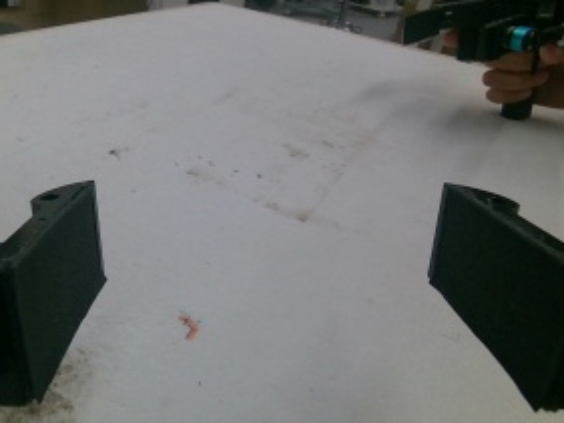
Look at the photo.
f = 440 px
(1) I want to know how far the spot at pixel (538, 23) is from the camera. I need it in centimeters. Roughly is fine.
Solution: 35 centimeters.
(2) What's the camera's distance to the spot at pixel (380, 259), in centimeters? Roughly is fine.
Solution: 22 centimeters.
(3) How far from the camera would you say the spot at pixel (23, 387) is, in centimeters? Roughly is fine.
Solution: 7 centimeters.
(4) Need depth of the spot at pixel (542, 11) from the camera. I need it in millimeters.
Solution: 351 millimeters.
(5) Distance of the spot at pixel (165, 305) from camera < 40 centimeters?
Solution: Yes.
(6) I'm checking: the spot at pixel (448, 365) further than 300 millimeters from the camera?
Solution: No.
